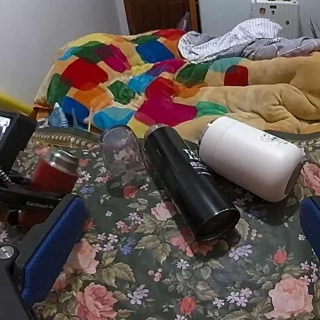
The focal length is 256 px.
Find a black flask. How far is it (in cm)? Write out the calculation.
Position in the image: (189, 184)
Edge pixels: (168, 194), (207, 169)
Size in pixels = sqrt((207 - 168)**2 + (194 - 169)**2) = 46 px
Actual size ~ 6.1 cm
Depth = focal length * actual size / size in pixels = 256 * 6.1 / 46 = 33.9 cm
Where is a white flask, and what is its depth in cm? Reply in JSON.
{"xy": [251, 157], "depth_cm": 31.7}
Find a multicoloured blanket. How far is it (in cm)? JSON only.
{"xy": [198, 85], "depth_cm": 84.1}
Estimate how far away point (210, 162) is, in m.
0.358
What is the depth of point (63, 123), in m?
0.711
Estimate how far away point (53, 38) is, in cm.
173.5
